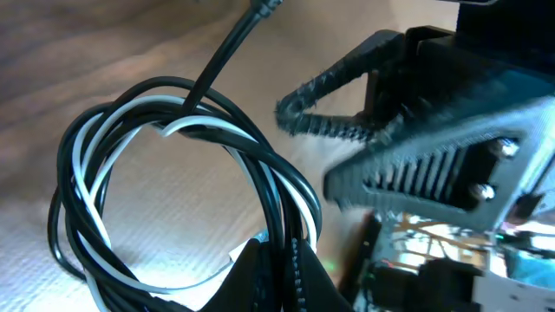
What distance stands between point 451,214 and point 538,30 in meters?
0.081

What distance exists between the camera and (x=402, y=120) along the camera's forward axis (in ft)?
0.330

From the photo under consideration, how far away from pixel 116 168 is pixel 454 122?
0.711 ft

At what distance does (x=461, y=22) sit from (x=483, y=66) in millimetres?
48

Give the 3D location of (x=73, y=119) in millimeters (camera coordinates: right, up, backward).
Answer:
(-142, 26, -192)

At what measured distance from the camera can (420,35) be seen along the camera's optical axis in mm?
152

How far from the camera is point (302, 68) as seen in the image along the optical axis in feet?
1.289

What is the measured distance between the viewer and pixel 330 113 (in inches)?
17.23

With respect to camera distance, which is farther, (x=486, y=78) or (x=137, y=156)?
(x=137, y=156)

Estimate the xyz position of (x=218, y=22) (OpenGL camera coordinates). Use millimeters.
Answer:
(-63, 138, -290)

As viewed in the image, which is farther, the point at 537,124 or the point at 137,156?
the point at 137,156

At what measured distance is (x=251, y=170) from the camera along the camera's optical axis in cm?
10.1

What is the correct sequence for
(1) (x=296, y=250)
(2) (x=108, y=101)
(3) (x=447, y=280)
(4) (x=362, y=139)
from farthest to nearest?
(3) (x=447, y=280)
(2) (x=108, y=101)
(4) (x=362, y=139)
(1) (x=296, y=250)

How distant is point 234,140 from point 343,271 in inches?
16.14

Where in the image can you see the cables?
[204,127]

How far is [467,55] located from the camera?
0.380 ft

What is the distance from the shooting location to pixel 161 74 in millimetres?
241

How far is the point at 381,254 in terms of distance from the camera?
0.474m
